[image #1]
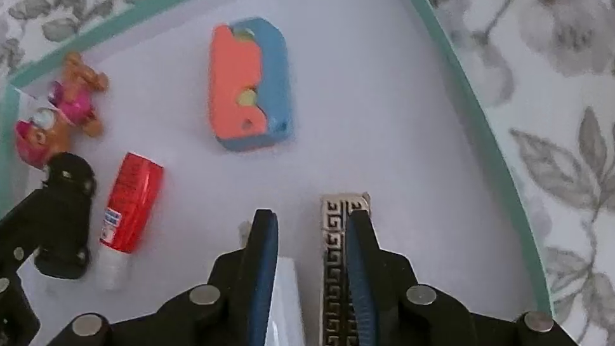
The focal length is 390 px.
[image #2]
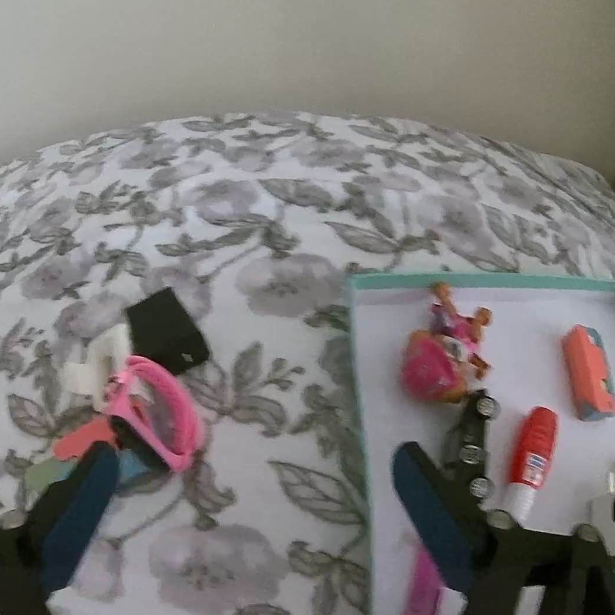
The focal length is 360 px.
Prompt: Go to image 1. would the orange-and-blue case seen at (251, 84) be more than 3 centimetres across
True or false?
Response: true

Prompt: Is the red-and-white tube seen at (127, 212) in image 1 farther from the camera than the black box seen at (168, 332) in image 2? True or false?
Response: false

